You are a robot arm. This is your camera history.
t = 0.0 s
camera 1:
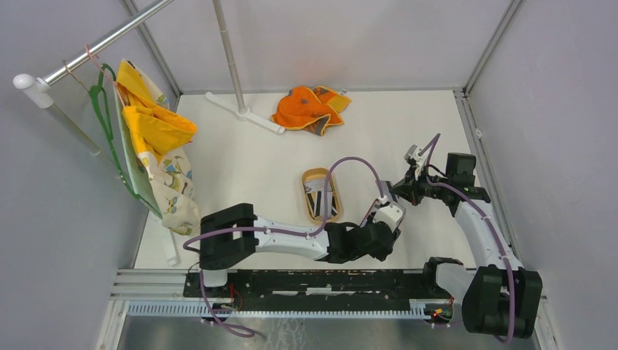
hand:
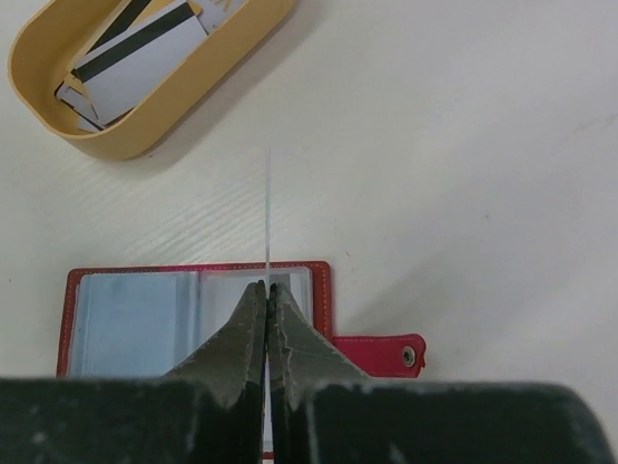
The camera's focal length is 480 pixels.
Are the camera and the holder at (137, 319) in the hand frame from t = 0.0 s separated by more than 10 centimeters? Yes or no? Yes.
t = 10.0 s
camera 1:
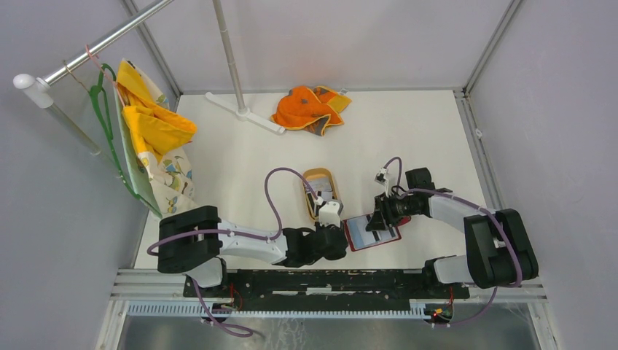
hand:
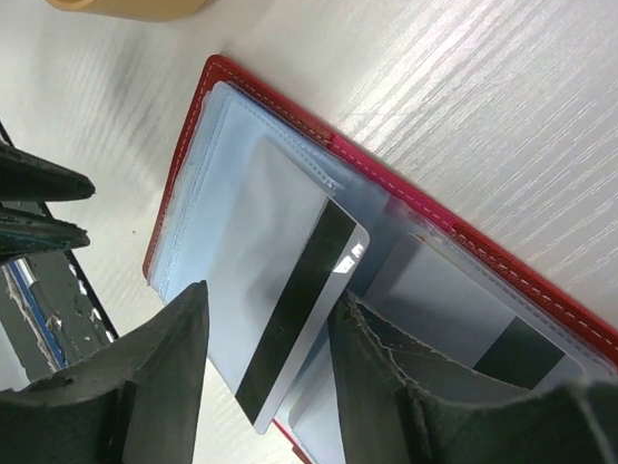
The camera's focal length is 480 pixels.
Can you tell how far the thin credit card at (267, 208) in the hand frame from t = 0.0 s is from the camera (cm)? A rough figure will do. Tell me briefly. I'd say 28 centimeters.
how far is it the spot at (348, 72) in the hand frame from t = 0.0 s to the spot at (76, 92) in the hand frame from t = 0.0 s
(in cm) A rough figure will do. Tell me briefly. Close to 18 centimeters.
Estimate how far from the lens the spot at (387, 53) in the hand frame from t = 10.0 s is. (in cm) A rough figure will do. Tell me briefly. About 13 centimeters.
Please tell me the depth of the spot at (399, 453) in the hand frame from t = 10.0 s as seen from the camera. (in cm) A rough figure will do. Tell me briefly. Looks like 6 centimeters.
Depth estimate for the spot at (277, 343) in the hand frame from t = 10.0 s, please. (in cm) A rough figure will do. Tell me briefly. Roughly 15 centimeters from the viewpoint.
